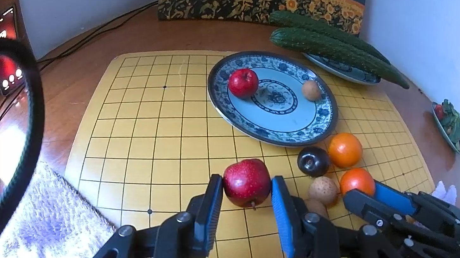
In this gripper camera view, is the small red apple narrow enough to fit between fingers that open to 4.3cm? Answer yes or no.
Yes.
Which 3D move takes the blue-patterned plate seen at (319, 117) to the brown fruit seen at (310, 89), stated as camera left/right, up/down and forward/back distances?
Left by 0.8cm / up by 3.2cm / forward by 0.3cm.
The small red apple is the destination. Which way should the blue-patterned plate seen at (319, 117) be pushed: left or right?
Left.
